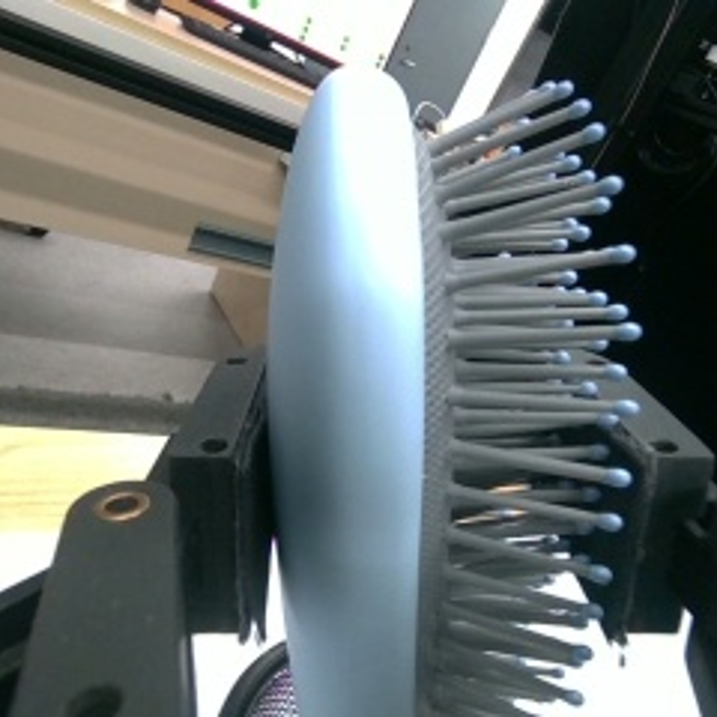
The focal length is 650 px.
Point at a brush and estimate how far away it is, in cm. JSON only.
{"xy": [401, 581], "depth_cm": 7.7}
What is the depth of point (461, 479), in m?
0.092
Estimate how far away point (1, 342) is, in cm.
144.2
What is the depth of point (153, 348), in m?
1.686
